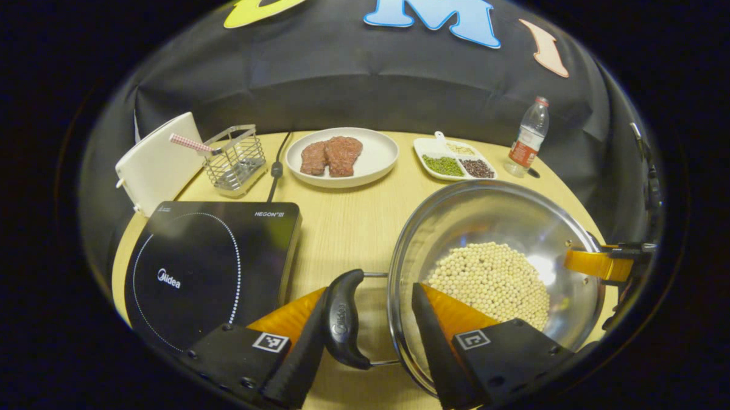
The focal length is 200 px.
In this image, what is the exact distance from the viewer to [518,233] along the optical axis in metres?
0.198

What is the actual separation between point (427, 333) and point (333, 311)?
5.8 cm

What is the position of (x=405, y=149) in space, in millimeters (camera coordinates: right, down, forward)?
(87, -133, 393)

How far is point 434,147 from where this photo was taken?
388 millimetres

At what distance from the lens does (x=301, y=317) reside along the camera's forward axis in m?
0.095

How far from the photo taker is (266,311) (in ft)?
0.369

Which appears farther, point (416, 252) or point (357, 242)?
point (357, 242)

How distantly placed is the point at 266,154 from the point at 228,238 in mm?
282

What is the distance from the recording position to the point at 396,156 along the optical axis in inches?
12.25

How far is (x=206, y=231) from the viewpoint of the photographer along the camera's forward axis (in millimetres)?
159

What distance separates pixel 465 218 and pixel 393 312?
14.9cm

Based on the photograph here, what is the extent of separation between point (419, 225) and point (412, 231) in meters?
0.012

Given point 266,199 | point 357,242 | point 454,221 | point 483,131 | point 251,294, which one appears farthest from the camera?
point 483,131

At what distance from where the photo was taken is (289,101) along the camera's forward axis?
1.289 ft

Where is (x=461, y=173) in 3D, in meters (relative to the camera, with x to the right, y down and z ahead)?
(0.176, -0.066, 0.319)

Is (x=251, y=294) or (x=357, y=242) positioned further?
(x=357, y=242)

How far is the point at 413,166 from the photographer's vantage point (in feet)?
1.140

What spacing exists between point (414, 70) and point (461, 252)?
429mm

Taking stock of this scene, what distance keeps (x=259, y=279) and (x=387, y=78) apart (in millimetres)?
474

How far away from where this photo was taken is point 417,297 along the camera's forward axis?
12.0 cm

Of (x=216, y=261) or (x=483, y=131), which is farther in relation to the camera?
(x=483, y=131)

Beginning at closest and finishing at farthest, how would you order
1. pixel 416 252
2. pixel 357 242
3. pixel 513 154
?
1. pixel 416 252
2. pixel 357 242
3. pixel 513 154

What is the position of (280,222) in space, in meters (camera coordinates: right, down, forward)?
(-0.083, 0.020, 0.178)
